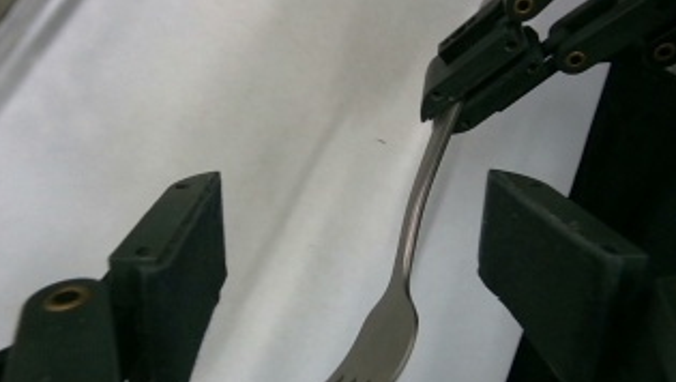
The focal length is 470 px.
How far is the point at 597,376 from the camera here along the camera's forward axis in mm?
74

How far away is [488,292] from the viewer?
0.666 feet

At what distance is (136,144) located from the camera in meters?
0.194

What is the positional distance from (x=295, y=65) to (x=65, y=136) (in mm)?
104

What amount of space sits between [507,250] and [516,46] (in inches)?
2.74

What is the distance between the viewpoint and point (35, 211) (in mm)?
181

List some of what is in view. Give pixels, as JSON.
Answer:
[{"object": "fork", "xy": [393, 316]}]

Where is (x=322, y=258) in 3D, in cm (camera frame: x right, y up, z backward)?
(-0.7, -2.8, -19.5)

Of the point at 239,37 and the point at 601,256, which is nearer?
the point at 601,256

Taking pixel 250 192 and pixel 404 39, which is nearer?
pixel 250 192

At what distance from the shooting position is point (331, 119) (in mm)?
210

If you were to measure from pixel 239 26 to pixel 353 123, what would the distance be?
2.78 inches

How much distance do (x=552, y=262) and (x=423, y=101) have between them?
88mm

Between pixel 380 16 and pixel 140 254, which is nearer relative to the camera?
pixel 140 254

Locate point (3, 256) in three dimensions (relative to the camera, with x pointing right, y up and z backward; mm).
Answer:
(-131, -26, -175)

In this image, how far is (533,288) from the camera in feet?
0.285

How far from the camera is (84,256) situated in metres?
0.180

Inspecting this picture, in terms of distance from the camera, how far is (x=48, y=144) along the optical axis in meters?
0.188
